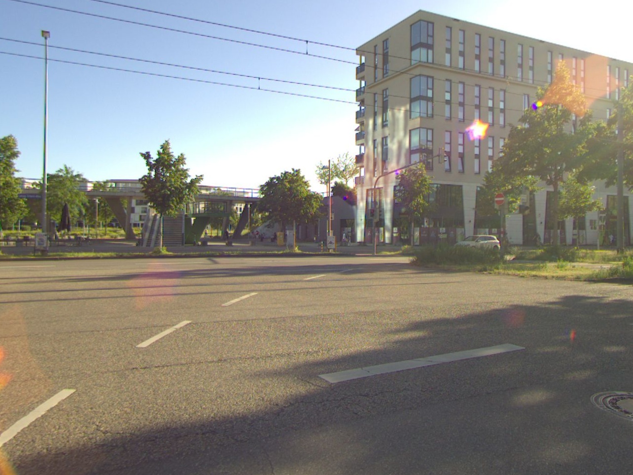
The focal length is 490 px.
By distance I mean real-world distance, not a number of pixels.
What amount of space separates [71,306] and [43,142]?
1971 centimetres

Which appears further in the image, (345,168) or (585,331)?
(345,168)

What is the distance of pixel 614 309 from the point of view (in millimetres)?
8980

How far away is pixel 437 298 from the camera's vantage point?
9706 mm

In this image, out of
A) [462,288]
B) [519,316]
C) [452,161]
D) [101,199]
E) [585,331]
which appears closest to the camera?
[585,331]

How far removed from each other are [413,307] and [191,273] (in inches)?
268

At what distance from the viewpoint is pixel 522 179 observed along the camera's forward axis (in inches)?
1682

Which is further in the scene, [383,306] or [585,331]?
[383,306]

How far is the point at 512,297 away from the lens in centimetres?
1012

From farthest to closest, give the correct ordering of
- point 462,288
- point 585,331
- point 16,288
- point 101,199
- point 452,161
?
point 101,199 → point 452,161 → point 462,288 → point 16,288 → point 585,331

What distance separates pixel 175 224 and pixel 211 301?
39.8 m

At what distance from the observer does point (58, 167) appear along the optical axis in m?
54.1

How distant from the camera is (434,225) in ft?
184

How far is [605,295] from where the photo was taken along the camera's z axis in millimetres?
10670

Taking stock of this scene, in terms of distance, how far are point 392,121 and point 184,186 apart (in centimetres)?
3582

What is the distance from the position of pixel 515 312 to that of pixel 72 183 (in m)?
57.3

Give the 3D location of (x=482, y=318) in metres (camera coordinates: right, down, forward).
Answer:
(2.58, 1.21, 7.81)

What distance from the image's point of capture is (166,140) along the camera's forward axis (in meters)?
28.4

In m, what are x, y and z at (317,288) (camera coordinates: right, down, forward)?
(0.01, 1.05, 10.47)

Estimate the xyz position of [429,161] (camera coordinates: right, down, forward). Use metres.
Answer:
(12.70, -8.33, 55.52)

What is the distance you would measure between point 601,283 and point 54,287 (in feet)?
42.5

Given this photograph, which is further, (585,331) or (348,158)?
(348,158)

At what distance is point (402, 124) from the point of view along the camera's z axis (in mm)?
56646
